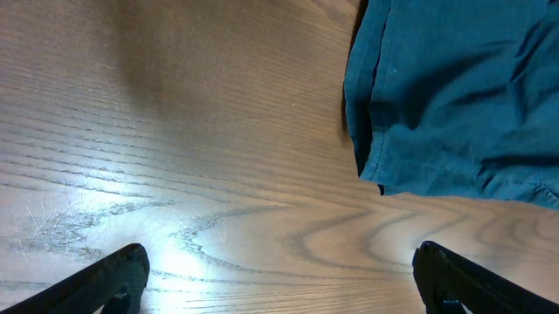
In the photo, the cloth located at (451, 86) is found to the right of the gripper.
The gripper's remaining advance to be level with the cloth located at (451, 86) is 25.3 centimetres.
